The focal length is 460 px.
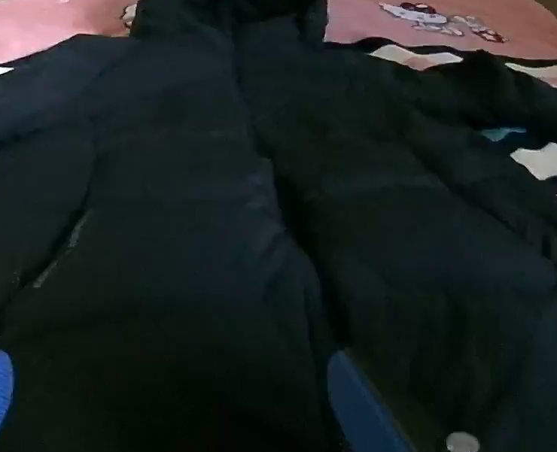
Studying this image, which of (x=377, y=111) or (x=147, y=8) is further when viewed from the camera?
(x=147, y=8)

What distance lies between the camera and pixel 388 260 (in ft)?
0.939

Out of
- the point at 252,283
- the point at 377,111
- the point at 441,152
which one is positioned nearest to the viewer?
the point at 252,283

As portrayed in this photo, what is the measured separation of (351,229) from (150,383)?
16.5cm

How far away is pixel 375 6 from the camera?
35.66 inches

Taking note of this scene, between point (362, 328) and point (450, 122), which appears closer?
point (362, 328)

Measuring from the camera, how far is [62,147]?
37.9cm

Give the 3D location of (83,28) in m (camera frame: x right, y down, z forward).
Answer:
(-0.315, -0.339, 0.679)

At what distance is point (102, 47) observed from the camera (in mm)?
495

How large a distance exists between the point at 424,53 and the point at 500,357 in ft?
1.995

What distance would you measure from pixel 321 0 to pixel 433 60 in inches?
8.05

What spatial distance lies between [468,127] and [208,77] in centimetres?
29.8

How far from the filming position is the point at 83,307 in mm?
247

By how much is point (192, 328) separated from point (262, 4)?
613 mm

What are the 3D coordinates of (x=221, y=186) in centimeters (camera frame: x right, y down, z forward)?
(-4.2, -3.0, 34.4)

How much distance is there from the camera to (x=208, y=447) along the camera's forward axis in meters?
0.203

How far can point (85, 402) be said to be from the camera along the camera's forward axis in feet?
0.676

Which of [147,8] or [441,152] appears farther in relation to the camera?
[147,8]

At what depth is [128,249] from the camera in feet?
0.927

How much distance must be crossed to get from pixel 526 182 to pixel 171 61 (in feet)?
1.306

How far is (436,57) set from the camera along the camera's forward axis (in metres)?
0.707

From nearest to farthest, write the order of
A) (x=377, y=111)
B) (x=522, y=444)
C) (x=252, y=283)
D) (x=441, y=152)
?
1. (x=522, y=444)
2. (x=252, y=283)
3. (x=441, y=152)
4. (x=377, y=111)

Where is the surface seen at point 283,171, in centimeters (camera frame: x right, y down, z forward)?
(0.4, -4.4, 37.2)
